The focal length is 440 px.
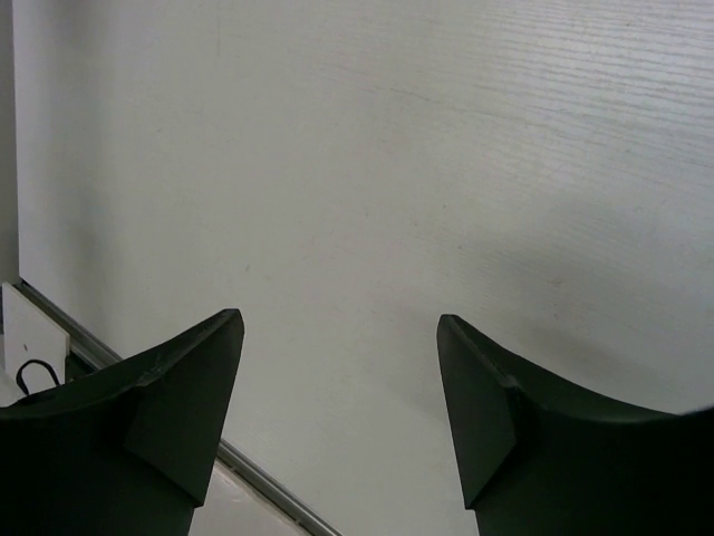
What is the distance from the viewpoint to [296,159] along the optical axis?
0.358m

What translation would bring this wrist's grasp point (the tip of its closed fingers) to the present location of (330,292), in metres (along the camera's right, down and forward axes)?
(-0.017, -0.001, 0.213)

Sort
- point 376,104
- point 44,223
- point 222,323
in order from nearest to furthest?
point 222,323, point 376,104, point 44,223

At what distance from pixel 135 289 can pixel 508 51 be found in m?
0.462

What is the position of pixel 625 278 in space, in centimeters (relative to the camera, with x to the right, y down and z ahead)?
(15.5, 0.3, 25.1)

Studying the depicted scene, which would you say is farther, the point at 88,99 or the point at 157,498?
the point at 88,99

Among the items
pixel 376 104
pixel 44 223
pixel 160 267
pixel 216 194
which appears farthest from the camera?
pixel 44 223

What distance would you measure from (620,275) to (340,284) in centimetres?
19.7

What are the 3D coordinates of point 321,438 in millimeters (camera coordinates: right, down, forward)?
(-34, 152, 400)

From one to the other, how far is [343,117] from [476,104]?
10.2 centimetres

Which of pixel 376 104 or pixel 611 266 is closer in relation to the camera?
pixel 611 266

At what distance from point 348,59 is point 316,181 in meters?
0.093

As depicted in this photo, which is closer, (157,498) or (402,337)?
(157,498)

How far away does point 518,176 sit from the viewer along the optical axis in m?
0.272

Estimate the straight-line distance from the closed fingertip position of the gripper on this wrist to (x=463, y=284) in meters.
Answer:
0.172

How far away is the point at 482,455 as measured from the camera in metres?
0.100

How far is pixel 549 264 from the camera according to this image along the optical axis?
271 mm

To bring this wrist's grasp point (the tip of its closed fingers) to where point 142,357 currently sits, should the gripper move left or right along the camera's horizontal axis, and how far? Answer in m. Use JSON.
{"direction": "left", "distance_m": 0.043}

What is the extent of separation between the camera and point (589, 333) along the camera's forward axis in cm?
26.6

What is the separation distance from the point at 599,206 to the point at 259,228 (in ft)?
0.886

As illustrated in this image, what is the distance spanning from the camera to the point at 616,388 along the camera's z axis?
0.264 metres

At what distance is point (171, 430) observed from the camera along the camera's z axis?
9.4 centimetres

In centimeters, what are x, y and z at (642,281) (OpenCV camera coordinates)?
(16.3, 0.5, 24.7)

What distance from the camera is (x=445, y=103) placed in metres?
0.287

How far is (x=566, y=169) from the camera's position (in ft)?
0.843

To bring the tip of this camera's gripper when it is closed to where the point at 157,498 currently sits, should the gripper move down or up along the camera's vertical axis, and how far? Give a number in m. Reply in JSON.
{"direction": "down", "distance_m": 0.030}

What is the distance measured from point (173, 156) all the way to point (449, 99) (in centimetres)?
29.0
